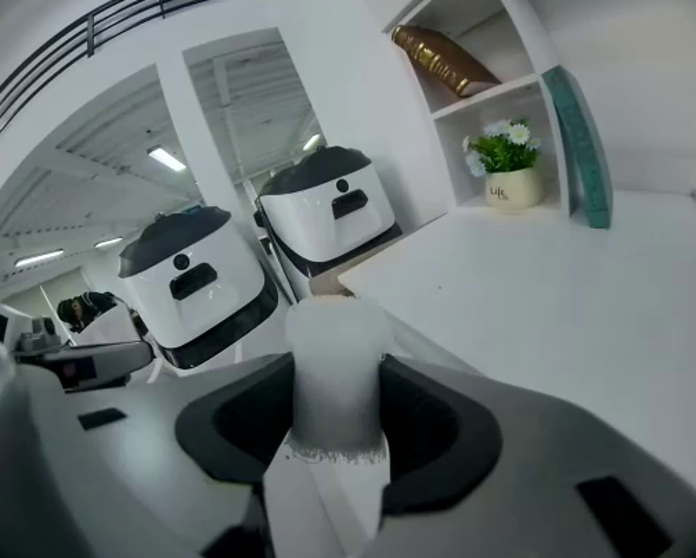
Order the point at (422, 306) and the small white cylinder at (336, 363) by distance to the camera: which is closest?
small white cylinder at (336, 363)

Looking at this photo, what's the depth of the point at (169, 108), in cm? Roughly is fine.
87

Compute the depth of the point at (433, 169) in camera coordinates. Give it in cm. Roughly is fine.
74

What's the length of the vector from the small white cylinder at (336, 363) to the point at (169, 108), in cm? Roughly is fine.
185

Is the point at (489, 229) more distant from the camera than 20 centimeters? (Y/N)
Y

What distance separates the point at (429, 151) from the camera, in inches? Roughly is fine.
28

